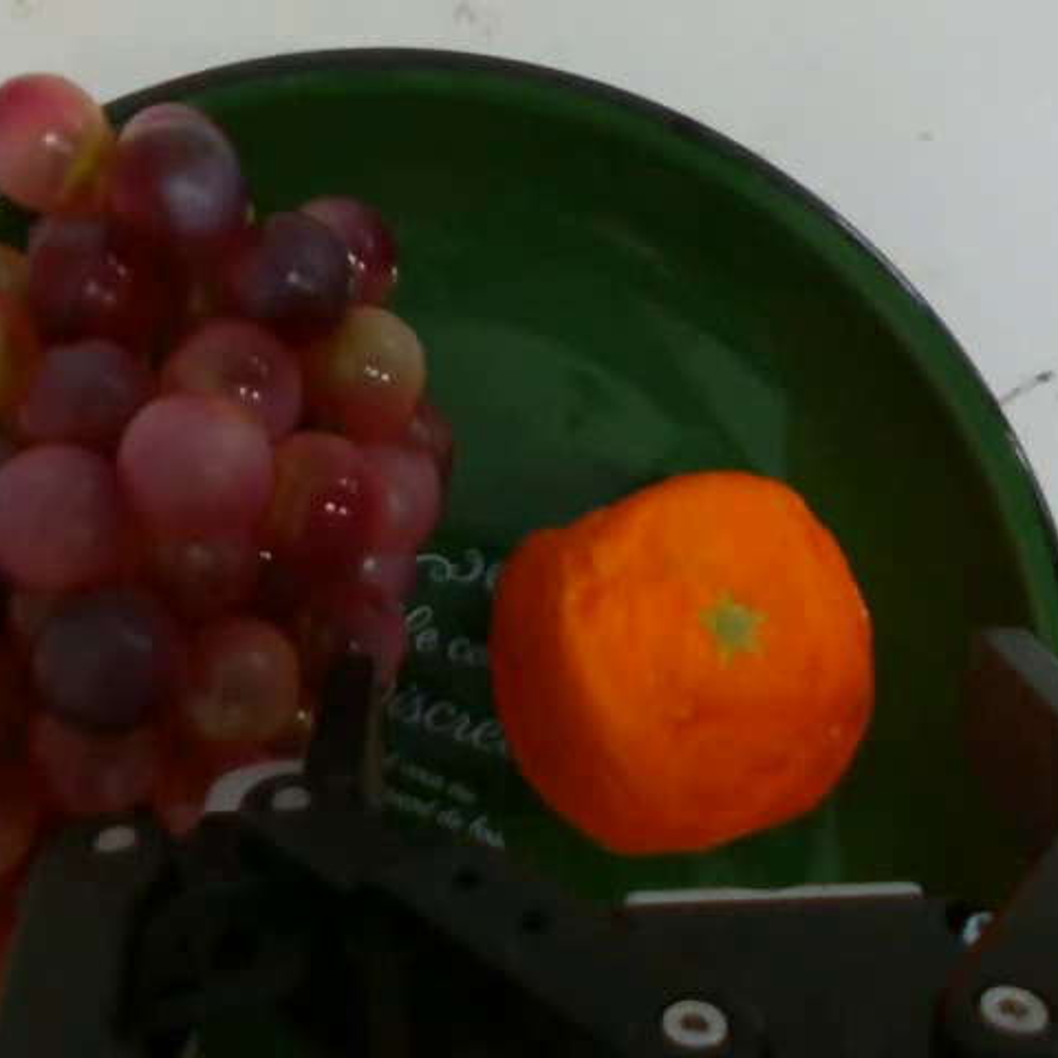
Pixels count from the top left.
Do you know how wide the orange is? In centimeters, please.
6.2
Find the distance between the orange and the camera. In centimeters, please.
19.4
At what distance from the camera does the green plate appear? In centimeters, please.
25.1
